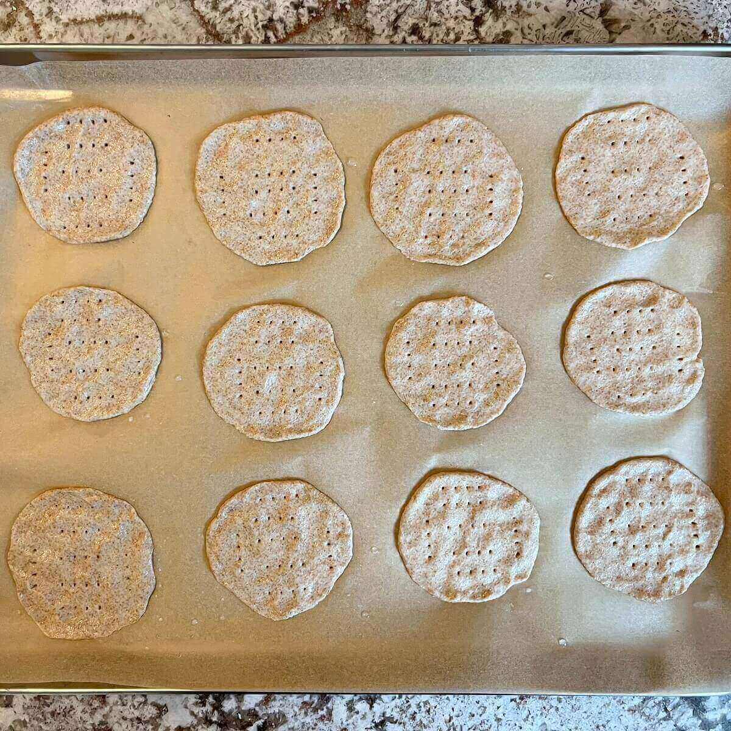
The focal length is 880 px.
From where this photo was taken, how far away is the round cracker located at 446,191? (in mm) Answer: 454 mm.
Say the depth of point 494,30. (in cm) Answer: 45 cm.
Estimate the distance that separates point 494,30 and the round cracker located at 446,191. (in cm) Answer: 9 cm.
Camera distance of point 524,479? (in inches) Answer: 18 in.
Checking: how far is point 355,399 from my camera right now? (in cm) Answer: 46 cm.
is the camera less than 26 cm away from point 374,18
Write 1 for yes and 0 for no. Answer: 0
